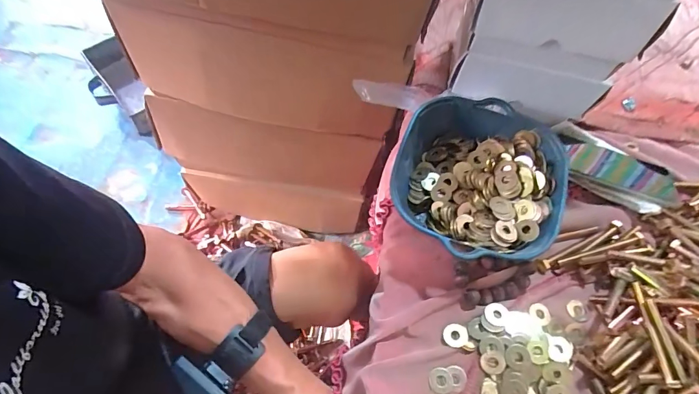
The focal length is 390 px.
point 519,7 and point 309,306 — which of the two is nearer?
point 519,7

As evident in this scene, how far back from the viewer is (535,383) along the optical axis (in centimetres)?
40.0

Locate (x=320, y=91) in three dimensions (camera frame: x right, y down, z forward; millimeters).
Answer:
(-39, -145, 528)

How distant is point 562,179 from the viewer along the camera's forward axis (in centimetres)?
43.8

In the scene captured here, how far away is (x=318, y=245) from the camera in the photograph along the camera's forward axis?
504 millimetres

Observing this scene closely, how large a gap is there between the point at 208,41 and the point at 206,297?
31.7cm

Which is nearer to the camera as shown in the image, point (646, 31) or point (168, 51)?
point (646, 31)

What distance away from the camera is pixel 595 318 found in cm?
44.6

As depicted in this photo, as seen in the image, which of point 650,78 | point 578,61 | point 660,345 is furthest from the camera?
point 650,78

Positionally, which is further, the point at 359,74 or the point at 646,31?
the point at 359,74

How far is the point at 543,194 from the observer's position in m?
0.435

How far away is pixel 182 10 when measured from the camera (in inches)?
17.21

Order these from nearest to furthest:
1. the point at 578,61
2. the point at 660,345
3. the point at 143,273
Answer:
the point at 143,273, the point at 660,345, the point at 578,61

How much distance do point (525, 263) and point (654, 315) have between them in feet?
0.420

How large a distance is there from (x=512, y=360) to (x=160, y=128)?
63.0 cm

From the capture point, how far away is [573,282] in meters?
0.457

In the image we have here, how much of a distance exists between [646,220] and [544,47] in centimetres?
25.7

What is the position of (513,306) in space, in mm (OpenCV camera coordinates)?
(184, 123, 433)

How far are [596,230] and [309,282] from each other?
1.191ft

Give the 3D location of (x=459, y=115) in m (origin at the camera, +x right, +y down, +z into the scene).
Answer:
(0.135, -0.100, 0.476)

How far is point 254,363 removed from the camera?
35.3cm

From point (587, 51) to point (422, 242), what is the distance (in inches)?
10.98

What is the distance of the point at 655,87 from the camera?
1.951ft
